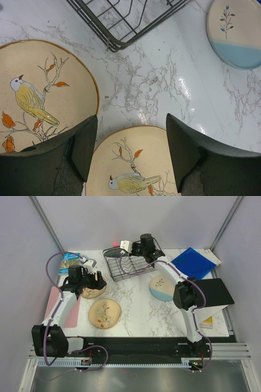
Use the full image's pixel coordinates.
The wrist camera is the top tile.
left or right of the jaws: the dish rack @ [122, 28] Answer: left
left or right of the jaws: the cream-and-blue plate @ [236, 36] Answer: right
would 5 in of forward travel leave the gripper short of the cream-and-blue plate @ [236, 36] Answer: yes
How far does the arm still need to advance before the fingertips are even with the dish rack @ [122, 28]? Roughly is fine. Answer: 0.24 m
